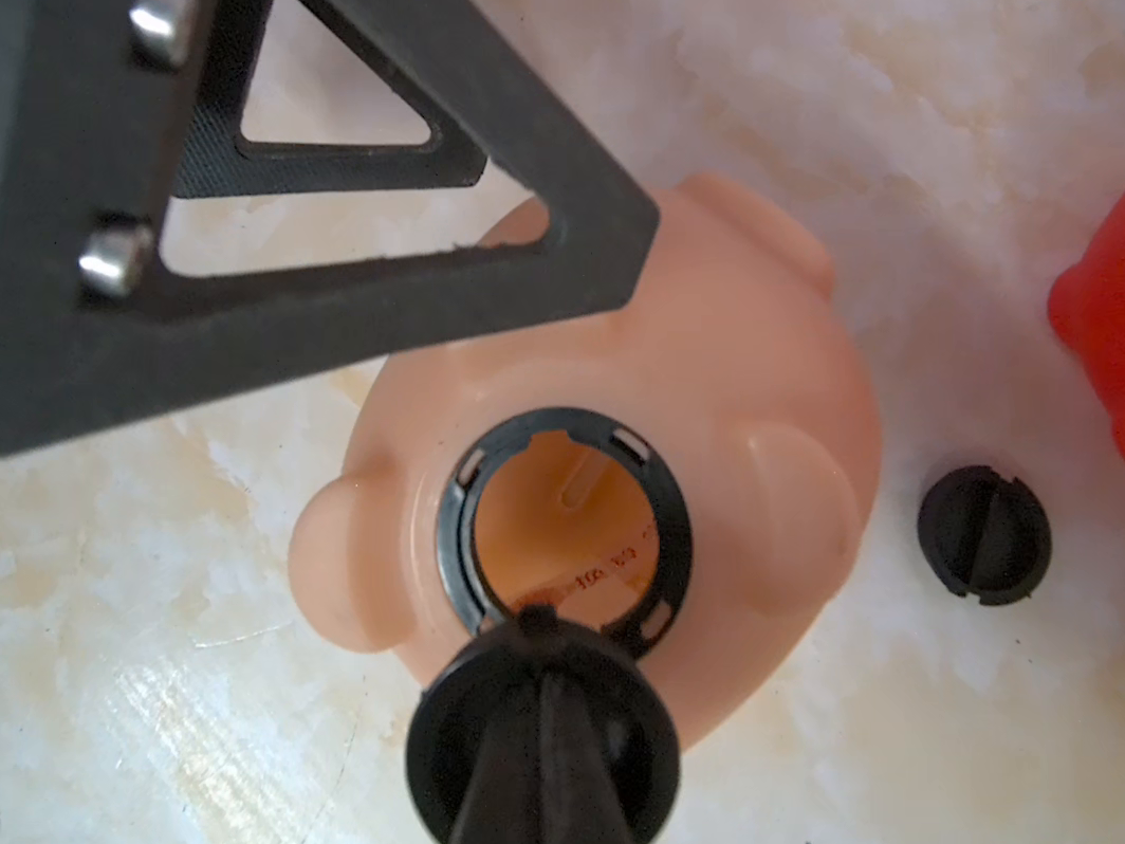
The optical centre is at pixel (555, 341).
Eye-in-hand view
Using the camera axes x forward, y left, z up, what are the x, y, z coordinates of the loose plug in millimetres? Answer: 203, -127, -58
